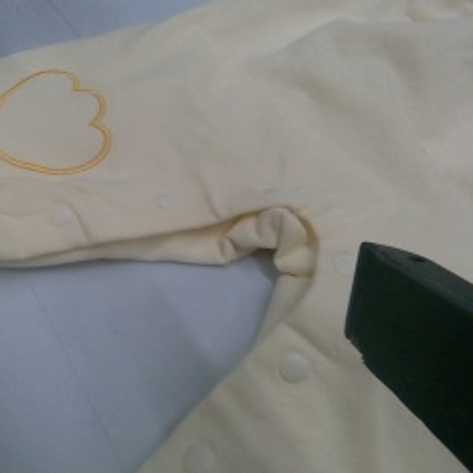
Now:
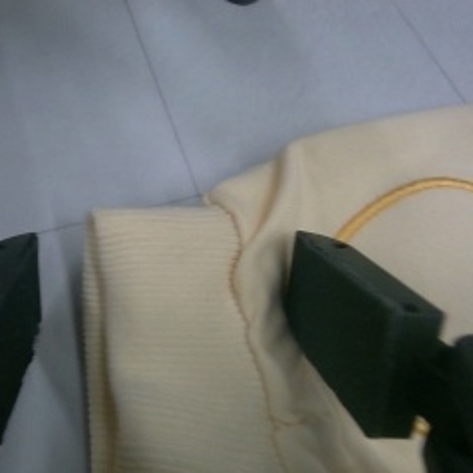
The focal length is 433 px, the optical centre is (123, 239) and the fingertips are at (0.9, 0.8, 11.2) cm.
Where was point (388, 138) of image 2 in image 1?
[19, 60]
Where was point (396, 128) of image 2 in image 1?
[25, 55]
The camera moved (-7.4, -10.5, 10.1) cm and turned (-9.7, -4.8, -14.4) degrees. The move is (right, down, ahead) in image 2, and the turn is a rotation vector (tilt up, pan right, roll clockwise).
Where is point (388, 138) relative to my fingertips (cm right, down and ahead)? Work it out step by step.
In image 1: (19, 60)
Lens distortion: small
Corrected for the turn = (19, 60) rotated by (9.7, 4.8, 14.4) degrees = (109, -48)
Shift in x = 109 − 388 = -279 px
Pixels from centre = 109 − 123 = -14 px
Depth = (focal length × move right − pixels from centre × move ahead) ÷ shift = (433 × (-7.4) − (-14) × 10.1) ÷ (-279) = (-3204.2 − (-141.4)) ÷ (-279) = -3062.8 ÷ (-279) = 11.0 cm
Right of the camera = (x − centre x) × depth ÷ focal length = (388 − 123) × 11.0 ÷ 433 = 6.7 cm
Down from the camera = (y − centre y) × depth ÷ focal length = (138 − 239) × 11.0 ÷ 433 = -2.6 cm
From the fingertips = (right, down, depth) − fingertips = (6.7, -2.6, 11.0) − (0.9, 0.8, 11.2) = (5.8, -3.4, -0.2) cm
Between the fingers? no
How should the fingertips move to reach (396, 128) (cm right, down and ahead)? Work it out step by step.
In image 1: (25, 55)
Lens distortion: small
Corrected for the turn = (25, 55) rotated by (9.7, 4.8, 14.4) degrees = (117, -52)
Shift in x = 117 − 396 = -279 px
Pixels from centre = 117 − 123 = -6 px
Depth = (focal length × move right − pixels from centre × move ahead) ÷ shift = (433 × (-7.4) − (-6) × 10.1) ÷ (-279) = (-3204.2 − (-60.6)) ÷ (-279) = -3143.6 ÷ (-279) = 11.3 cm
Right of the camera = (x − centre x) × depth ÷ focal length = (396 − 123) × 11.3 ÷ 433 = 7.1 cm
Down from the camera = (y − centre y) × depth ÷ focal length = (128 − 239) × 11.3 ÷ 433 = -2.9 cm
From the fingertips = (right, down, depth) − fingertips = (7.1, -2.9, 11.3) − (0.9, 0.8, 11.2) = (6.2, -3.7, 0.1) cm
Between the fingers? no
